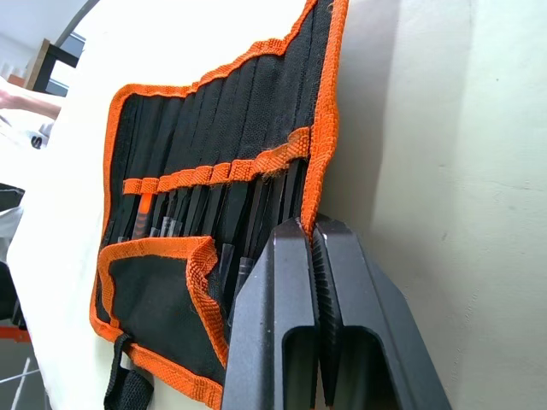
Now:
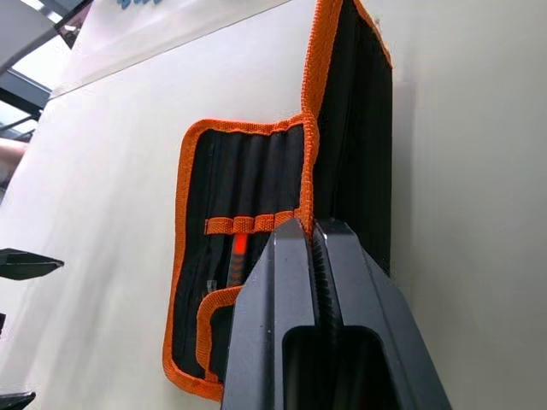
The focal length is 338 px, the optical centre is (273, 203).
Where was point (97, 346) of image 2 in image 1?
[85, 287]
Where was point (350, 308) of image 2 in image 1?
on the gripper
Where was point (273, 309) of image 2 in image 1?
on the gripper
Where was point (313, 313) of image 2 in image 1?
on the gripper
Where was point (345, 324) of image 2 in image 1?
on the gripper
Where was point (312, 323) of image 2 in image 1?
on the gripper
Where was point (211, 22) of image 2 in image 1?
out of view
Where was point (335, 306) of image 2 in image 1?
on the gripper
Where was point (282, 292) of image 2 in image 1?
on the gripper
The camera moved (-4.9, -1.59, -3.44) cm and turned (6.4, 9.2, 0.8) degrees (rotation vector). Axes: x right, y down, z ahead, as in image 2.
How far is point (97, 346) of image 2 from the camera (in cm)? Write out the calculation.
In image 1: (85, 287)
Lens distortion: small
With the camera's turn undone = (85, 287) rotated by (-6.4, -9.2, -0.8) degrees = (-2, 344)
Shift in x = -2 − 97 = -99 px
Pixels from centre = -2 − 273 = -275 px
Depth = (focal length × move right − pixels from centre × move ahead) ÷ shift = (338 × (-4.9) − (-275) × (-3.44)) ÷ (-99) = (-1656.2 − 946) ÷ (-99) = -2602.2 ÷ (-99) = 26.3 cm
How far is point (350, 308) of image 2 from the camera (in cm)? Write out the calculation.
In image 1: it moves with the camera, so can't triangulate
Estimated depth ≈ 6.2 cm
